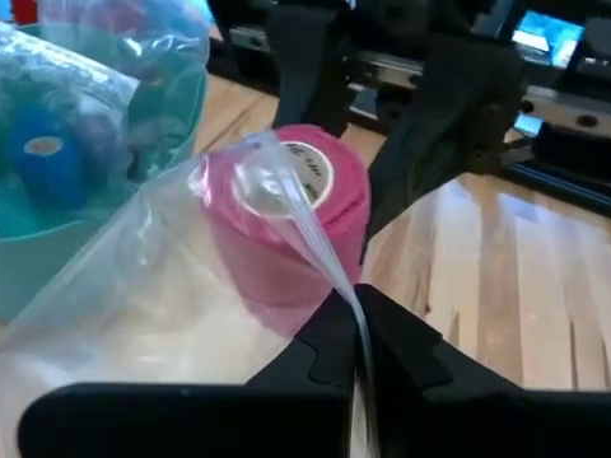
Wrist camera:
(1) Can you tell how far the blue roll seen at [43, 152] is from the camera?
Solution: 0.354 m
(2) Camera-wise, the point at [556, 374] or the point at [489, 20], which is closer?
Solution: The point at [489, 20]
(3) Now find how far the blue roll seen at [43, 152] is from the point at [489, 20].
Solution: 0.357 m
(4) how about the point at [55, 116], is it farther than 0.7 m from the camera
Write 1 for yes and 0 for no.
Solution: 0
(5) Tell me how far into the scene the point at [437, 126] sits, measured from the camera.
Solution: 0.137 m
